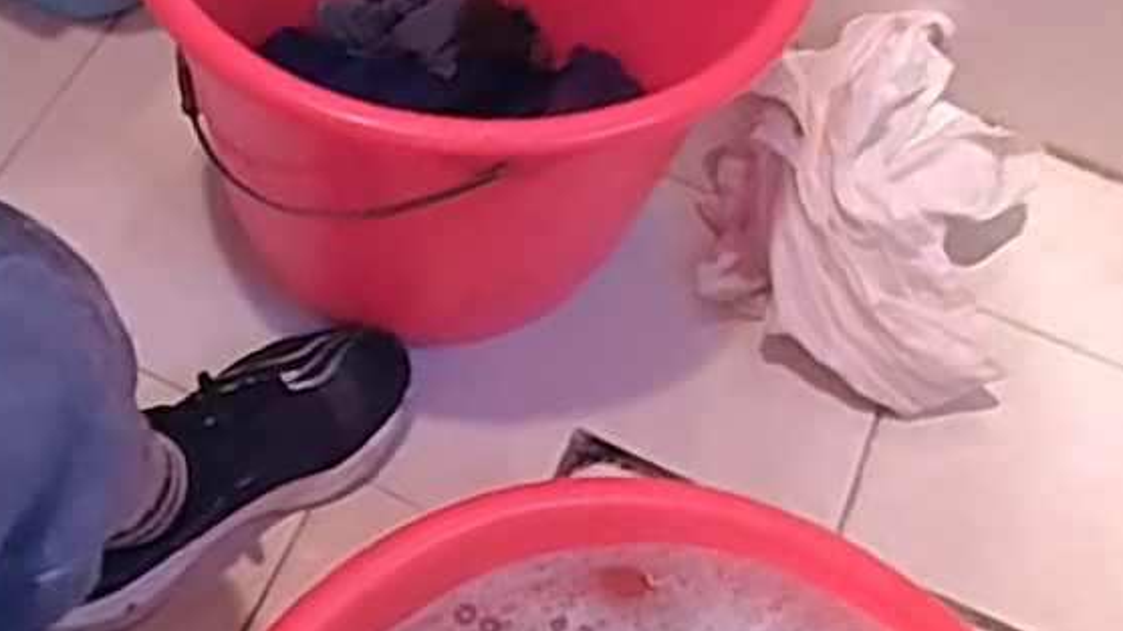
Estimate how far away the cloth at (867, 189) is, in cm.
90.7
